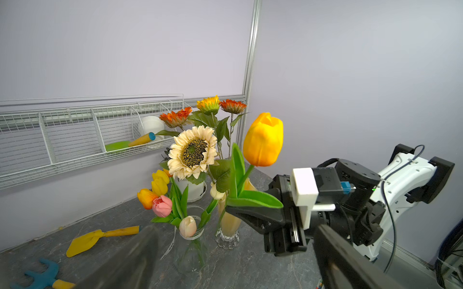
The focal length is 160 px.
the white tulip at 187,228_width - 3.2 cm.
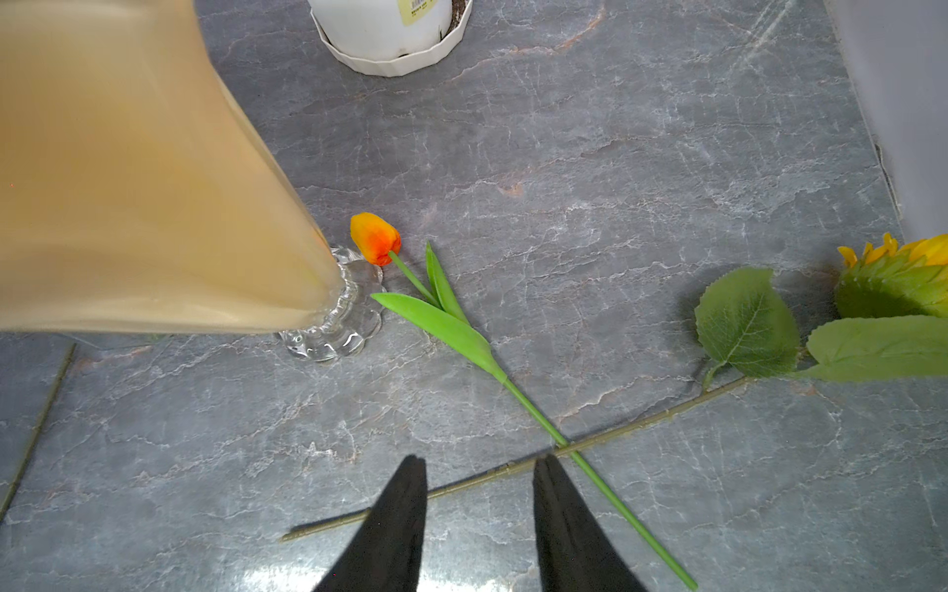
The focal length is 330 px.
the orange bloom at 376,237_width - 3.9 cm.
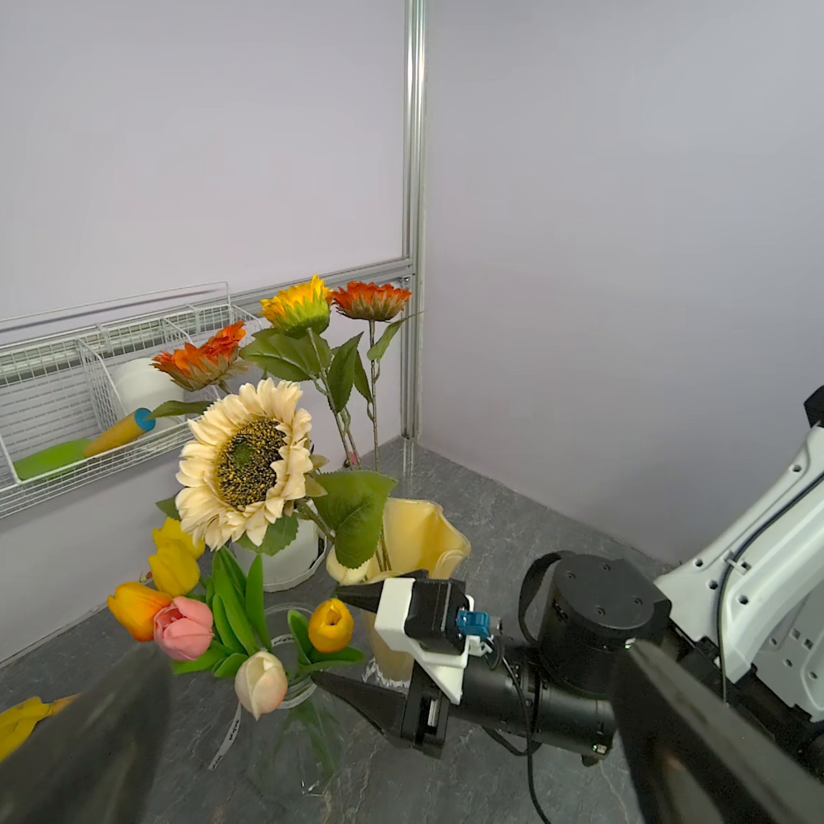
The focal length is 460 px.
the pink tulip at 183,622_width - 3.8 cm.
